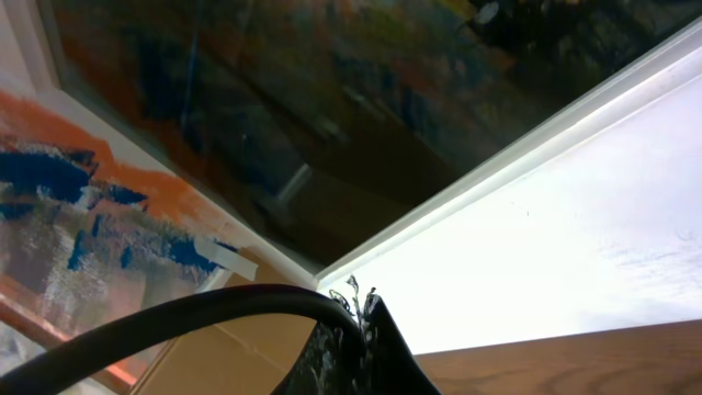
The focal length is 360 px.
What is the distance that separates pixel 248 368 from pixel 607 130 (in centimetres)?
92.2

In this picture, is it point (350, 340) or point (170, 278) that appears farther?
point (170, 278)

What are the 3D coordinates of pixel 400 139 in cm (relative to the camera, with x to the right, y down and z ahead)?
(22.2, -23.4, 149.1)

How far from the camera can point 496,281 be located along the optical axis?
654 millimetres

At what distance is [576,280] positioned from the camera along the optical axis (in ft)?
1.842

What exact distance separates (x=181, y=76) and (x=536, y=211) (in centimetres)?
114.6

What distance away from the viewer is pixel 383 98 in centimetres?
154.4

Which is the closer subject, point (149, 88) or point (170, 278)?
point (170, 278)

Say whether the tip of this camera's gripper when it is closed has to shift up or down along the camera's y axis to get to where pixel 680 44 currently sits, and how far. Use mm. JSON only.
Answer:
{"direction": "up", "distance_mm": 178}

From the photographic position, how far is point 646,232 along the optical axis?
449mm

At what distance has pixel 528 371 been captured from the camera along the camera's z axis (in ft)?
2.296

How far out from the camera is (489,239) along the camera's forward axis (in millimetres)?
587

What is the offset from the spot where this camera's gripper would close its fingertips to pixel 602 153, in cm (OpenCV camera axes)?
(29.4, -8.4, 31.1)

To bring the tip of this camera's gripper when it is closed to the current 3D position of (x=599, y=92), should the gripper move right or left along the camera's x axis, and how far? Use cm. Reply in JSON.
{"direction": "right", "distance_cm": 28.4}

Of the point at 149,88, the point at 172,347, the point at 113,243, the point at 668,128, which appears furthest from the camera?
the point at 149,88

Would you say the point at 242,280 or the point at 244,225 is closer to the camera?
the point at 242,280

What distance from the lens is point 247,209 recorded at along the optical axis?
1.107 meters

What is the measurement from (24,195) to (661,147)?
1.259m

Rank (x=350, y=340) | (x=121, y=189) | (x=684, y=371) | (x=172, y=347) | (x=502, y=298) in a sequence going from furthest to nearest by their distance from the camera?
(x=121, y=189)
(x=172, y=347)
(x=502, y=298)
(x=684, y=371)
(x=350, y=340)

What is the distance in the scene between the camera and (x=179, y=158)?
1.076 m

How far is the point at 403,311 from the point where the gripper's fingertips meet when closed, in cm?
86.4

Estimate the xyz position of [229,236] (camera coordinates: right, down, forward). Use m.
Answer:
(-0.359, 0.123, 1.081)

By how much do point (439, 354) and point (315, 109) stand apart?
94.2 centimetres

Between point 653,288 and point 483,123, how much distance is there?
1.384 m

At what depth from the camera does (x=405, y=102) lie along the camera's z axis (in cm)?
159.5

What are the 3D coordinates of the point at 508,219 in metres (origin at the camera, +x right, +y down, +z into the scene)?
(0.244, 0.036, 0.538)

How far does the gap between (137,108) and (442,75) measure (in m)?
1.370
